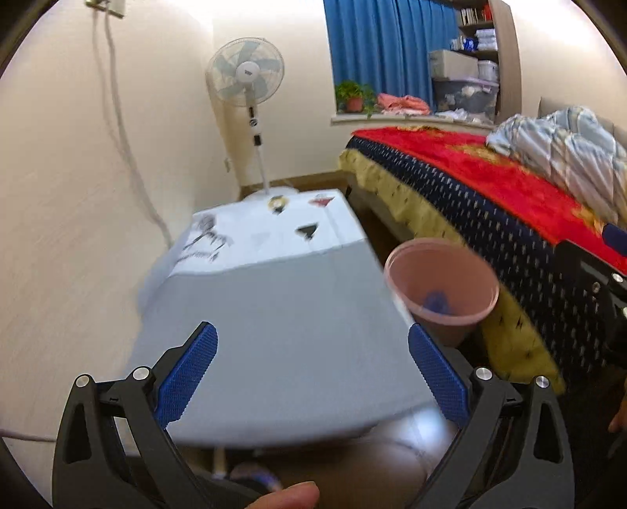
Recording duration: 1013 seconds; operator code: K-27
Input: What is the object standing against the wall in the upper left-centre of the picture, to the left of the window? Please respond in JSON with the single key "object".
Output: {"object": "pedestal fan"}
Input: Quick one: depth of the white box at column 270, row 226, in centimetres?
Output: Close to 63.8 centimeters.
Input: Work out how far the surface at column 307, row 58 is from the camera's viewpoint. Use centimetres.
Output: I'd say 124.4 centimeters.
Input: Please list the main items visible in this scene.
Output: Fan, cloth-covered surface, bed, bucket, curtain, plant, storage boxes
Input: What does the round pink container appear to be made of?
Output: It appears to be made of plastic.
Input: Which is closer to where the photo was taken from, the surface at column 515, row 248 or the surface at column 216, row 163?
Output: The surface at column 515, row 248.
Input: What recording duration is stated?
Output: 1013 seconds
